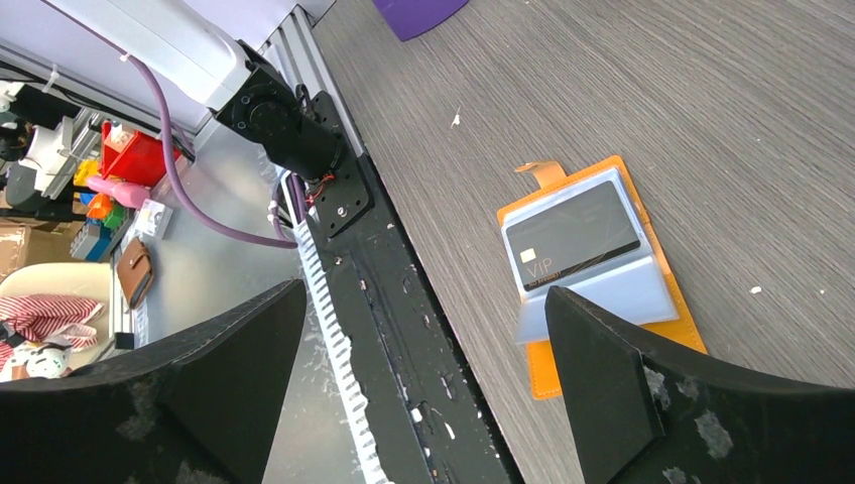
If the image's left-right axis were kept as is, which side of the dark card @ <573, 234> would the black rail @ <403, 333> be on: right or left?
Left
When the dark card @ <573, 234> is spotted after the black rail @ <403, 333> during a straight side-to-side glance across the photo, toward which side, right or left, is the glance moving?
Right
